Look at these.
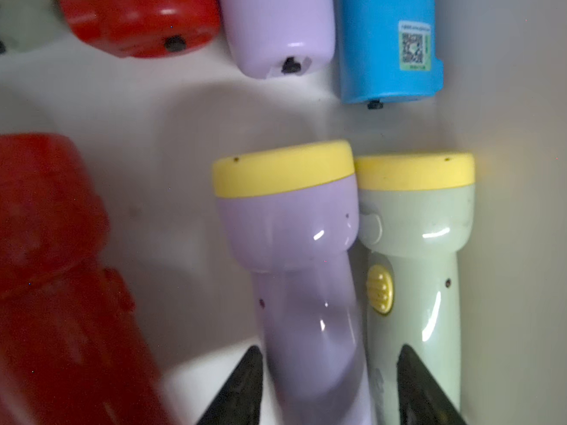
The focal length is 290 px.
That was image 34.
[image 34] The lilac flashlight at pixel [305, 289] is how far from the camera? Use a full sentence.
The z-distance from the camera to the lilac flashlight at pixel [305, 289] is 9.0 cm.
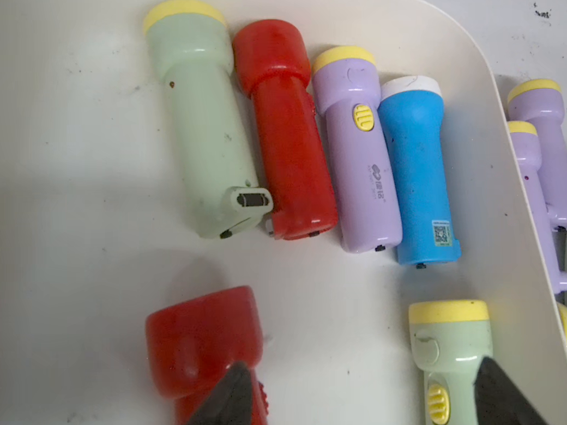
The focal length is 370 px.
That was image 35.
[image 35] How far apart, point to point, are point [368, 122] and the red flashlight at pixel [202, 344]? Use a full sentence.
The segment joining point [368, 122] and the red flashlight at pixel [202, 344] has a length of 13.8 cm.
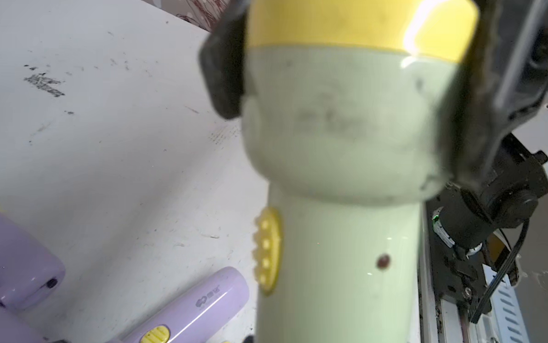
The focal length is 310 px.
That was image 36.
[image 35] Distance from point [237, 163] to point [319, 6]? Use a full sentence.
The direct distance between point [319, 6] and point [237, 163] works out to 10.9 cm.
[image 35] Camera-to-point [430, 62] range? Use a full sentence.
From where the picture was taken, point [430, 62] is about 23.5 cm away.
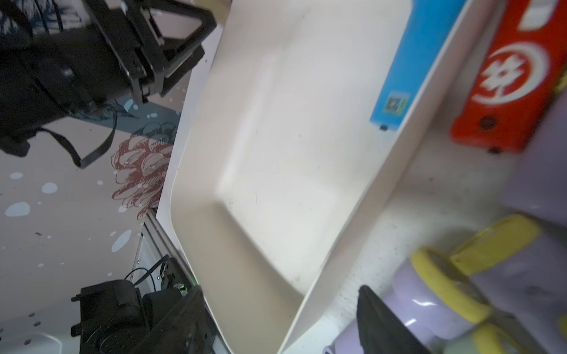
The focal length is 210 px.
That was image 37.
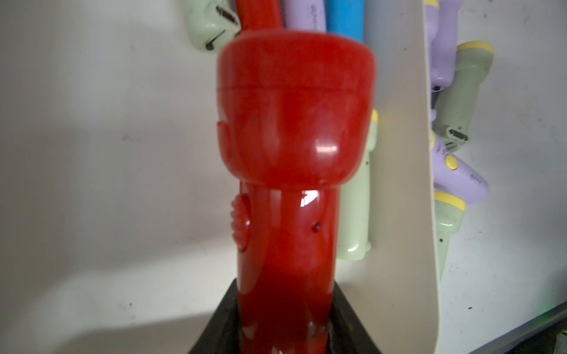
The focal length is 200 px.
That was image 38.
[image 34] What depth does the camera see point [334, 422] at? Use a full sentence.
The estimated depth of point [334, 422] from the camera is 9.7 cm.
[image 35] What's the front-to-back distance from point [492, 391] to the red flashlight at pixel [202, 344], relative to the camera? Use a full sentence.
The red flashlight at pixel [202, 344] is more remote from the camera than point [492, 391] by 8.5 cm.
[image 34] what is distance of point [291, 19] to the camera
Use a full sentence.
The picture puts point [291, 19] at a depth of 8.1 cm.
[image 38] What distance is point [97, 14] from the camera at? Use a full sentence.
The depth of point [97, 14] is 14.6 cm.
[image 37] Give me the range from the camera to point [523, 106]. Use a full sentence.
Relative to the camera, point [523, 106] sits at a depth of 12.1 cm.
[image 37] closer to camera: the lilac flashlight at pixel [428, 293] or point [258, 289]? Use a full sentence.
When the lilac flashlight at pixel [428, 293] and point [258, 289] are compared by distance to the camera, the closer is the lilac flashlight at pixel [428, 293].
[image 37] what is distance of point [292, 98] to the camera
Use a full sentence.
From where the picture was taken, point [292, 98] is about 27.2 cm away.
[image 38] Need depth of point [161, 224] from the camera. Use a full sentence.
Measured from the camera, point [161, 224] is 15.0 cm away.
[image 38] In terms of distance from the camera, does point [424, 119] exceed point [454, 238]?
No.
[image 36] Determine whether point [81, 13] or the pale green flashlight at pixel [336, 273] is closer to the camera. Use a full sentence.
Of point [81, 13] and the pale green flashlight at pixel [336, 273], nearest the camera position is the pale green flashlight at pixel [336, 273].
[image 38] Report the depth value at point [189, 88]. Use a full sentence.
Seen from the camera, point [189, 88] lies at a depth of 16.4 cm.
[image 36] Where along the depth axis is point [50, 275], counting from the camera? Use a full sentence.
The camera depth at point [50, 275] is 24.1 cm.
